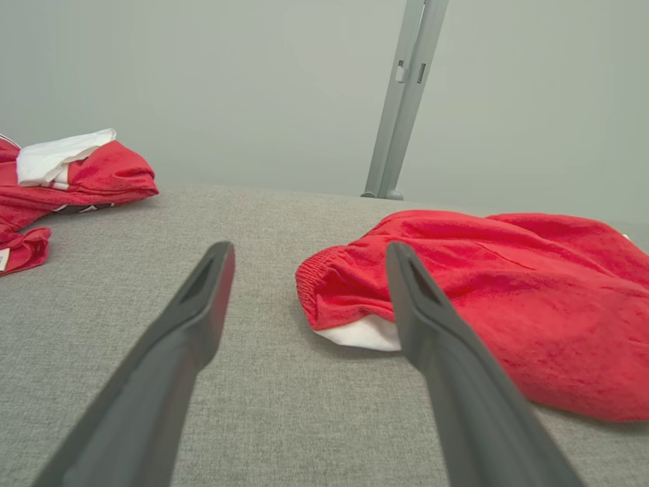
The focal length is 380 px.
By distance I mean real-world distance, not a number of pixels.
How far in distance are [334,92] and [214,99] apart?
0.628 ft

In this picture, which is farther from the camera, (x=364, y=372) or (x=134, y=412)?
(x=364, y=372)

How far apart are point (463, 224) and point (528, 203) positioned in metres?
0.588

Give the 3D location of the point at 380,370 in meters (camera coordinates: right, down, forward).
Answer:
(0.035, 0.079, 0.240)

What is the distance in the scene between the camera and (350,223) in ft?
1.258

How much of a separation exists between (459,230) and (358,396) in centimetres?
14.7

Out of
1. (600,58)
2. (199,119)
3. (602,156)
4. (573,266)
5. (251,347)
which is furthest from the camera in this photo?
(602,156)

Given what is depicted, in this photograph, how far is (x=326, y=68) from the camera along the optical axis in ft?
1.908

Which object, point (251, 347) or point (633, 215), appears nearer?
point (251, 347)

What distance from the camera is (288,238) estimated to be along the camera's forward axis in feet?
1.101

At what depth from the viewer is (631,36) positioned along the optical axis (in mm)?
654

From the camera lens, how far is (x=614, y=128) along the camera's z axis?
0.740 m

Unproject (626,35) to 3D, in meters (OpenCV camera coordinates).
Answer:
(0.526, -0.363, 0.652)

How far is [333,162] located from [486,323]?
47.2cm

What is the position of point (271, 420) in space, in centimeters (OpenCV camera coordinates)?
(-2.8, 9.3, 19.7)

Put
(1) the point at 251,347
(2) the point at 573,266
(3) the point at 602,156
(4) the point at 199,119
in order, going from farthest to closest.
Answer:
1. (3) the point at 602,156
2. (4) the point at 199,119
3. (2) the point at 573,266
4. (1) the point at 251,347

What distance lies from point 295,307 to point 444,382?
0.638 feet

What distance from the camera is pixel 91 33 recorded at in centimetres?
50.3

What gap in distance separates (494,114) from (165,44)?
560mm

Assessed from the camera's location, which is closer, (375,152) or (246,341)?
(246,341)

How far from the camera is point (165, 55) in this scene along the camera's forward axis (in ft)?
1.753

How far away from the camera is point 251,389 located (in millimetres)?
208

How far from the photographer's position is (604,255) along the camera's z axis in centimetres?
32.2
